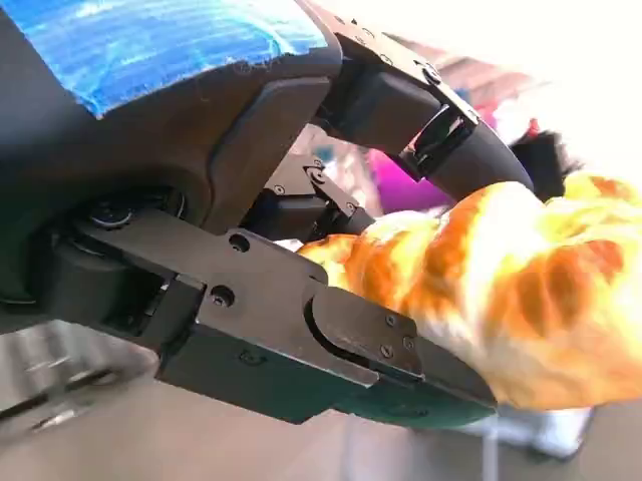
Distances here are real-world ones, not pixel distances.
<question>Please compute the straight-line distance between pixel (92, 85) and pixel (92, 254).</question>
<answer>approx. 2.4 centimetres</answer>
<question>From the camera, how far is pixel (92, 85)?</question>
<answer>approx. 5.0 centimetres</answer>
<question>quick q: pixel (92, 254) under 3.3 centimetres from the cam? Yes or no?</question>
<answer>no</answer>
